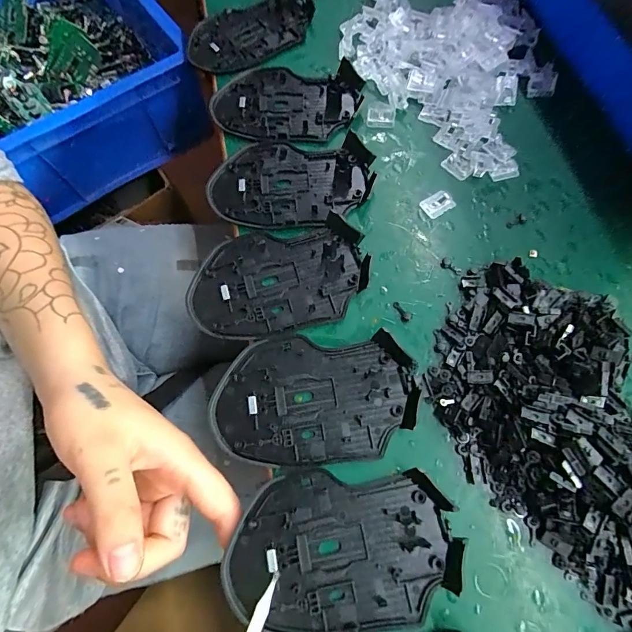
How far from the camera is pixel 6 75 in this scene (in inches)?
19.10

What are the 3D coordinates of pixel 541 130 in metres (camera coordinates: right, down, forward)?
(0.167, -0.137, 0.284)

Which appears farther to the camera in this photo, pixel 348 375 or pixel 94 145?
pixel 94 145

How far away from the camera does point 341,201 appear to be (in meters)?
0.270

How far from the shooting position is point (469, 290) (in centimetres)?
24.1

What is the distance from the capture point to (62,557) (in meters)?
0.306

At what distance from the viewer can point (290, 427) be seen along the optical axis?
0.715 ft

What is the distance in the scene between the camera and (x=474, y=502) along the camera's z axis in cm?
20.3

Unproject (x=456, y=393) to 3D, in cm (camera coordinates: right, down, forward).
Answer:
(7.9, 4.4, 21.7)

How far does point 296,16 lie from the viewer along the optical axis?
0.336 m

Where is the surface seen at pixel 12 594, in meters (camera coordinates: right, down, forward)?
(-0.223, 0.205, 0.282)

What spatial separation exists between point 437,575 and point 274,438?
0.106 metres

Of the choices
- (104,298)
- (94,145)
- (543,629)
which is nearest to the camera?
(543,629)

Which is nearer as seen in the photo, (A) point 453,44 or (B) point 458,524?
(B) point 458,524

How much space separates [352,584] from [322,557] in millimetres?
19

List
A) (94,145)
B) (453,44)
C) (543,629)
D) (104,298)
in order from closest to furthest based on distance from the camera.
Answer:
(543,629)
(453,44)
(104,298)
(94,145)

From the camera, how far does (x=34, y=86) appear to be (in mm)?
498

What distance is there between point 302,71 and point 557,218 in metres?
0.229

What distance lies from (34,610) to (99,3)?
84.5 cm

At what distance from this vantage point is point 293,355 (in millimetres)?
233

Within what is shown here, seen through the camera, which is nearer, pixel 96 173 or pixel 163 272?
pixel 163 272

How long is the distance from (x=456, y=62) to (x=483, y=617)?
1.181 ft

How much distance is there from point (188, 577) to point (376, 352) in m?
0.328
